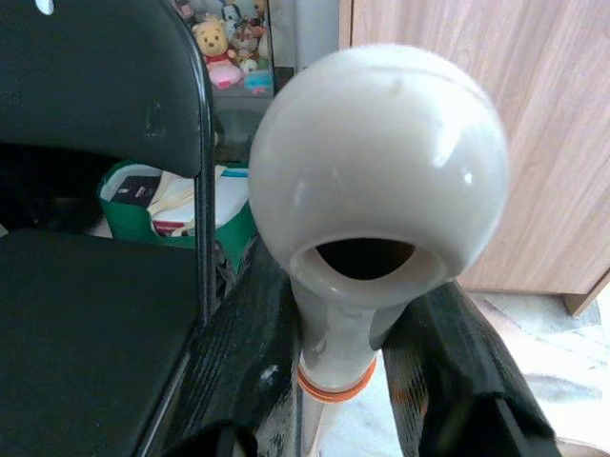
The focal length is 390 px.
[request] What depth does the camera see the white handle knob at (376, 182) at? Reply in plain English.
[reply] The distance from the camera to the white handle knob at (376, 182) is 5.6 cm.
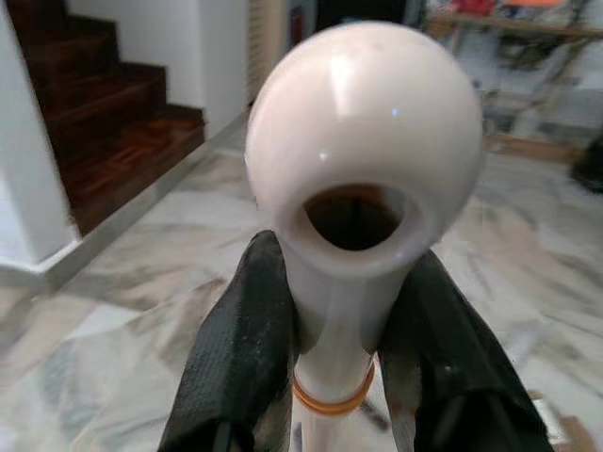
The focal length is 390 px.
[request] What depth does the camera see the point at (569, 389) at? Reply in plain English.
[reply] The distance from the camera to the point at (569, 389) is 91.7 cm.
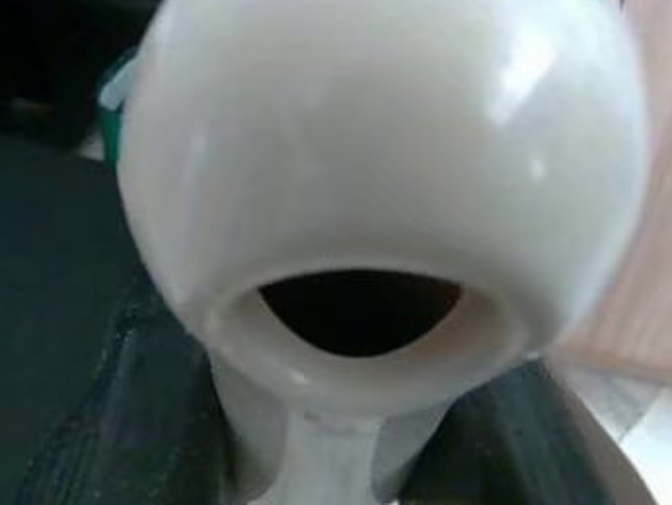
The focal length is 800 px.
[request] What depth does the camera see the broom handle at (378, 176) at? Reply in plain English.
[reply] The distance from the camera to the broom handle at (378, 176) is 5.7 cm.
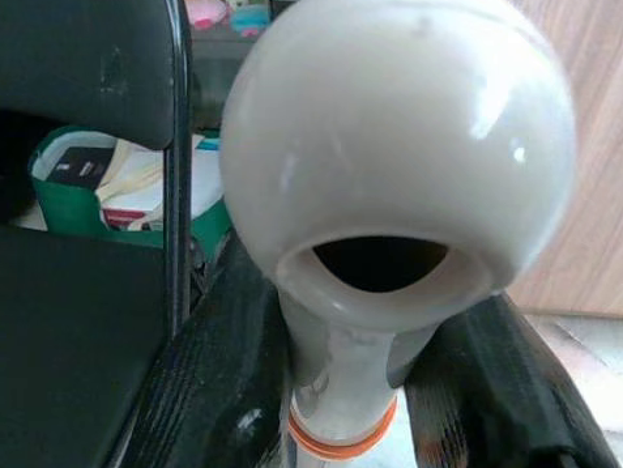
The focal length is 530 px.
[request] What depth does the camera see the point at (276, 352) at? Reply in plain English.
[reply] The distance from the camera to the point at (276, 352) is 6.6 cm.
